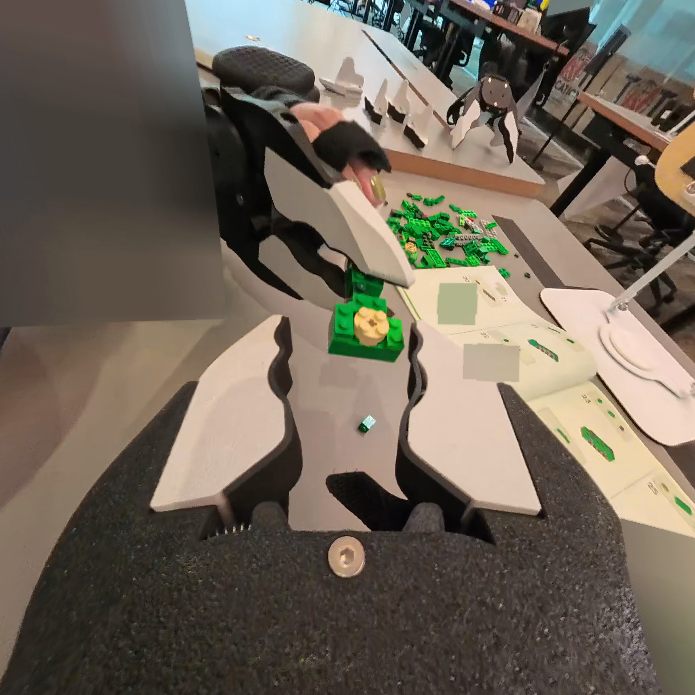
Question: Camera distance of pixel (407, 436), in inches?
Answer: 2.9 inches

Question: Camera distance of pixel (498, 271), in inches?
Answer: 16.9 inches

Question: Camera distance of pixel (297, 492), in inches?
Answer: 8.0 inches

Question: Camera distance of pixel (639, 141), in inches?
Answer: 60.0 inches

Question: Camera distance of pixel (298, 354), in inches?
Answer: 10.5 inches

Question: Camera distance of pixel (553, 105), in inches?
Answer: 165.4 inches

